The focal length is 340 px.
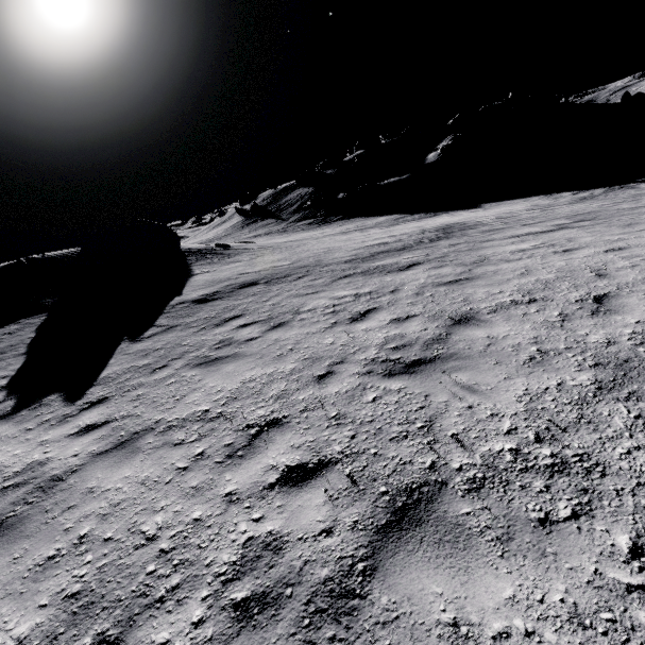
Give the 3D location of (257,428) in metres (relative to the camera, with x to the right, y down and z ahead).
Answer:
(-0.86, 1.40, 4.45)

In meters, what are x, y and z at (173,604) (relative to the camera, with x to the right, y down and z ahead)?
(-1.14, 2.15, 2.54)

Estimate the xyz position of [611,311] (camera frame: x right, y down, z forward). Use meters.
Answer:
(4.43, -0.16, 5.26)

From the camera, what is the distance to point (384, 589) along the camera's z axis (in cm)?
233

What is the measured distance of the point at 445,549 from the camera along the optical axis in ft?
8.14

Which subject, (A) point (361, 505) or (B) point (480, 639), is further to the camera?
(A) point (361, 505)

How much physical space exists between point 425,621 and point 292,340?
5356 mm

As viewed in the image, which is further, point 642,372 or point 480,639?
point 642,372

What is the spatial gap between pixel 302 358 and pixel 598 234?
10146 mm

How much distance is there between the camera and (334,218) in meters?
52.4

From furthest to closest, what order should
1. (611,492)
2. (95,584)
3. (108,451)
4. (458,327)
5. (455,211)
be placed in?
1. (455,211)
2. (458,327)
3. (108,451)
4. (95,584)
5. (611,492)

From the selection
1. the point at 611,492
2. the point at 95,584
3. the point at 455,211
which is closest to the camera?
the point at 611,492

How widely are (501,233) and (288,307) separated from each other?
402 inches

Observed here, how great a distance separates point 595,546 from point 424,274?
8.04m

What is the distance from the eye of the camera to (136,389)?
6588 mm

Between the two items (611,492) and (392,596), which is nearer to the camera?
(392,596)

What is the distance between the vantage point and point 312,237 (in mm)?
35556

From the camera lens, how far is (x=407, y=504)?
2908 millimetres

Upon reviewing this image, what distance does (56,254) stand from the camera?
77.6 ft

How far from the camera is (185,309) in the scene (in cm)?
1184

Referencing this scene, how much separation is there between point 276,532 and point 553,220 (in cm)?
1742

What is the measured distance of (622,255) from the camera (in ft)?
25.2

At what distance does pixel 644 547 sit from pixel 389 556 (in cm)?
166
